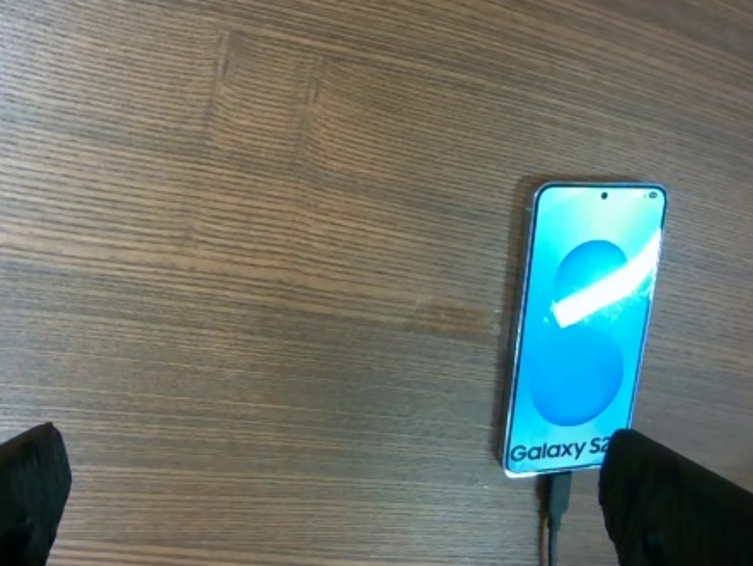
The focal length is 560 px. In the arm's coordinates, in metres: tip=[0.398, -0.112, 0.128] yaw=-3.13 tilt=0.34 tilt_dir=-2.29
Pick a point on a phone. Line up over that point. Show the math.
Phone: at (598, 219)
Spot straight below the gripper: (262, 274)
Offset right in the picture ~ 0.151 m
Offset up in the picture ~ 0.021 m
Picture right, in the arm's axes = (cos(yaw), sin(yaw)) = (cos(-3.13), sin(-3.13)) = (-1.000, -0.012)
Picture up, in the arm's axes = (-sin(yaw), cos(yaw)) = (0.012, -1.000)
Move = offset right * picture right + offset up * picture up = 0.151 * (-1.000, -0.012) + 0.021 * (0.012, -1.000) = (-0.151, -0.023) m
Target = tip + move = (0.398, -0.112) + (-0.151, -0.023) = (0.247, -0.135) m
Distance to move = sqrt((-0.151)**2 + (-0.023)**2) = 0.153 m
Already lined up (within 0.02 m)? 0.153 >= 0.02, so no
